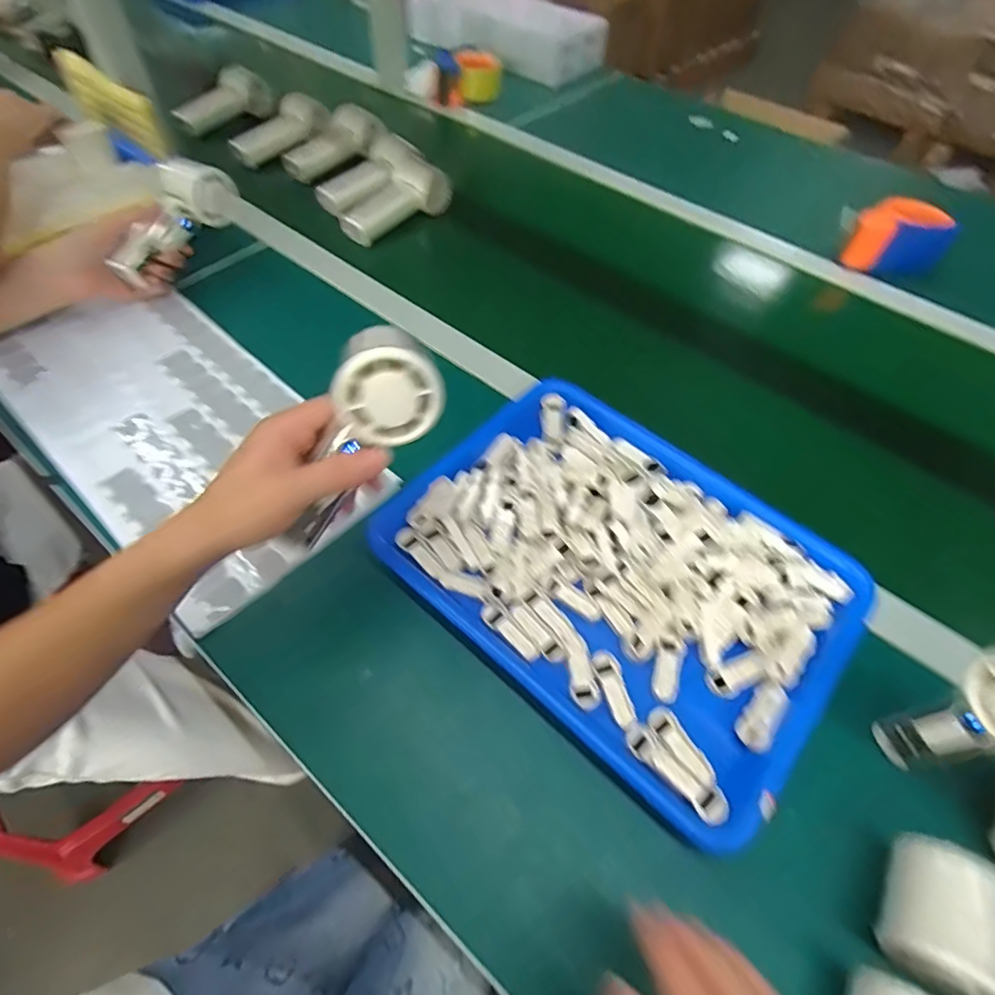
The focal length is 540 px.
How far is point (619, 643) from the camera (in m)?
0.42
